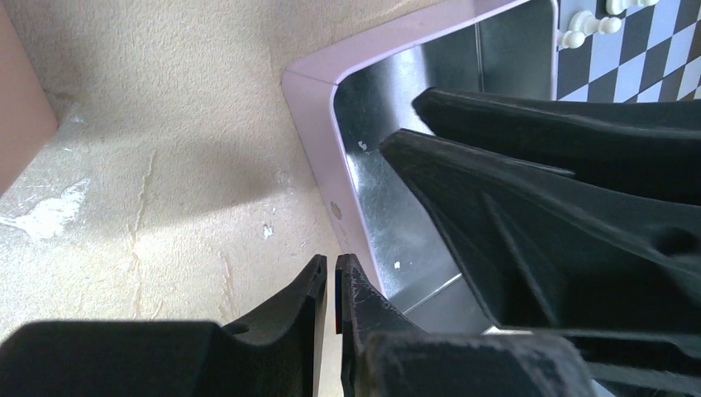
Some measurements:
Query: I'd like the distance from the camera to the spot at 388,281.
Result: 238mm
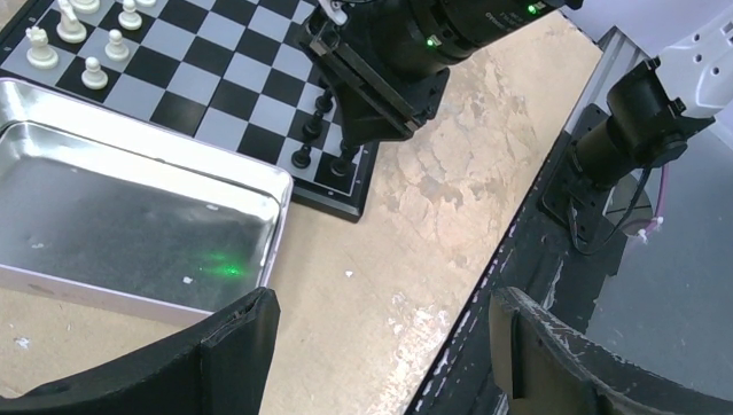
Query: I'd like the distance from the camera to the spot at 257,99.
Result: 421mm
